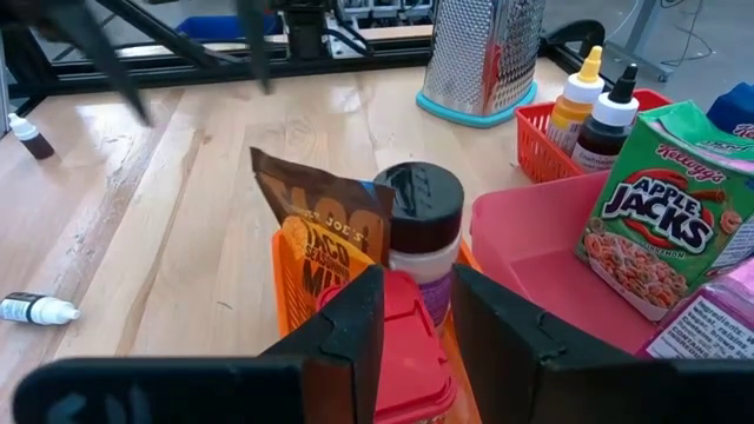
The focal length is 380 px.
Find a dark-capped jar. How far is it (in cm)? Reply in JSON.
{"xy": [415, 230], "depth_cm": 16.8}
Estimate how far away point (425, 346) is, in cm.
15.4
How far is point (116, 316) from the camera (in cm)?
26.2
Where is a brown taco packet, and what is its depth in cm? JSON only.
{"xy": [324, 250], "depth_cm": 20.3}
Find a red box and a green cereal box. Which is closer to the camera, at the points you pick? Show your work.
Red box: at (405, 342), depth ~ 15.5 cm
Green cereal box: at (662, 206), depth ~ 22.0 cm
Comparison: 15.5 < 22.0
Closer: red box
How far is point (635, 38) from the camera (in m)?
2.55
